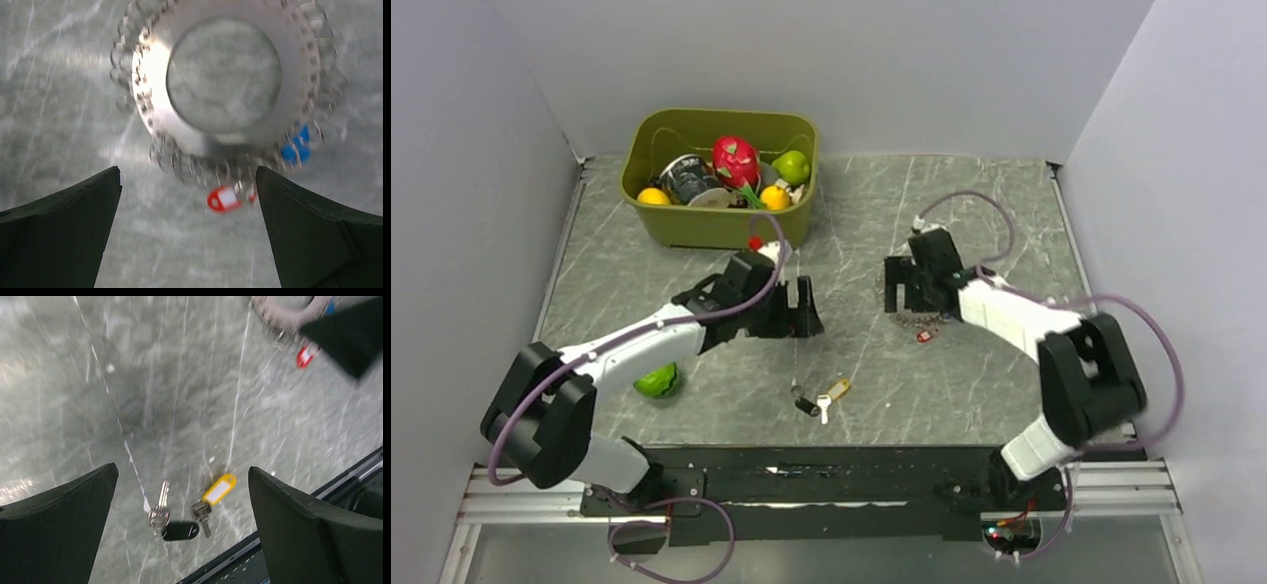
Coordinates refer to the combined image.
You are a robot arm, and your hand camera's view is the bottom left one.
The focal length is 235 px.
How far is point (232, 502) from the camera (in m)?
0.299
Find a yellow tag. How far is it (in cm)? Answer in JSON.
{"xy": [219, 488], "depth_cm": 27.0}
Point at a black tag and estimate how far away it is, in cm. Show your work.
Position in the image: (180, 530)
Edges: (180, 520), (180, 540)
Apparent size = 540 − 520 = 20 px
True size ≈ 2.4 cm
Distance = focal length × true size / apparent size = 235 × 2.4 / 20 = 28.2 cm
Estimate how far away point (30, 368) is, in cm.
17.5
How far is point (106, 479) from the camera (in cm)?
13.2
